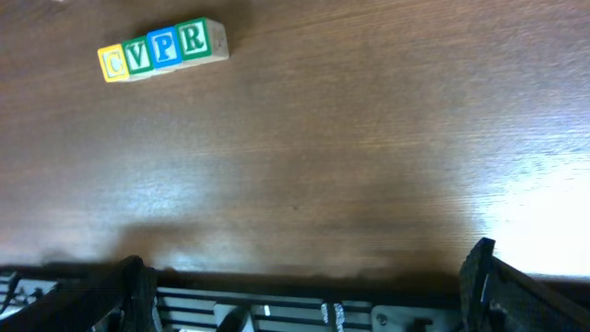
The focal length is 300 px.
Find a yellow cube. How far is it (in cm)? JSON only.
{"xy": [113, 64], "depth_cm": 27.9}
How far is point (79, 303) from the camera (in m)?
0.062
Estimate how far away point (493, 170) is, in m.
0.239
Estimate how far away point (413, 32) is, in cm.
22.9
